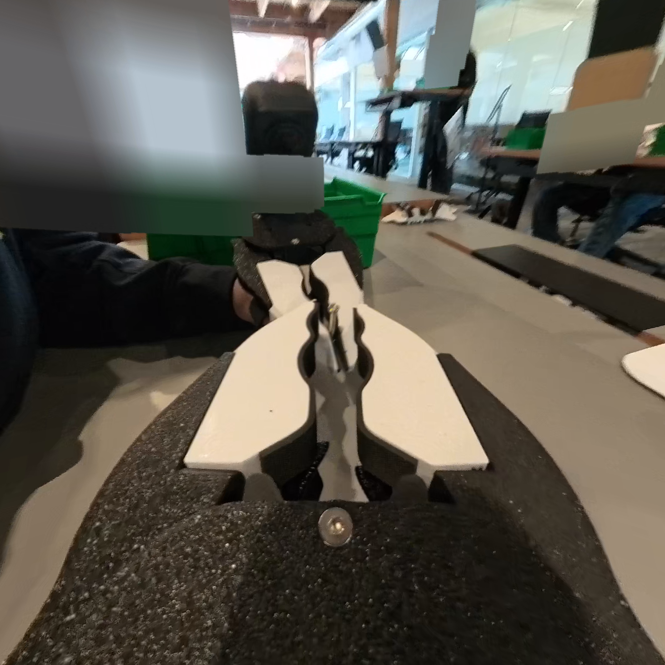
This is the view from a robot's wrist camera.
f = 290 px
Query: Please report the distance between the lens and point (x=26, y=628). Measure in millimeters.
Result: About 124mm
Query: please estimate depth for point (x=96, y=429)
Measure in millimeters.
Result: About 204mm
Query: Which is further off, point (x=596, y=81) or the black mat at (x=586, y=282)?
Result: Point (x=596, y=81)
